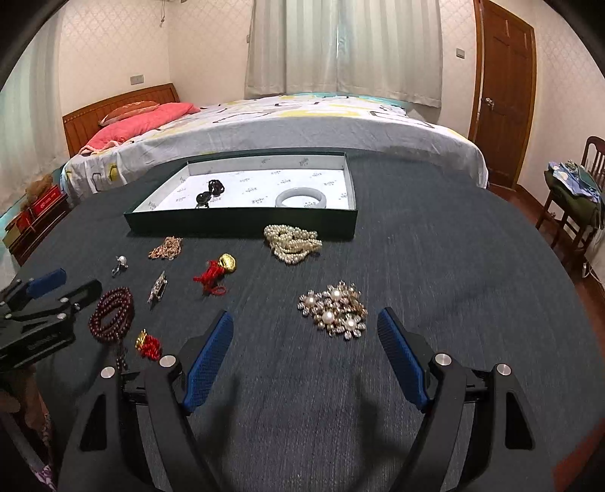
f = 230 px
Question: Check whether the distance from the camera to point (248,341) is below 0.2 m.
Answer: Yes

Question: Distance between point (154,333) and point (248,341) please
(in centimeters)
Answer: Approximately 8.9 cm

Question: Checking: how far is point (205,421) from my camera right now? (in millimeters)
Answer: Approximately 113 mm

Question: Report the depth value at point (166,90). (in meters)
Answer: Approximately 1.534 m

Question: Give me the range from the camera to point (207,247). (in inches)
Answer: Approximately 9.8 in

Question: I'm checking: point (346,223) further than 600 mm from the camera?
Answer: No

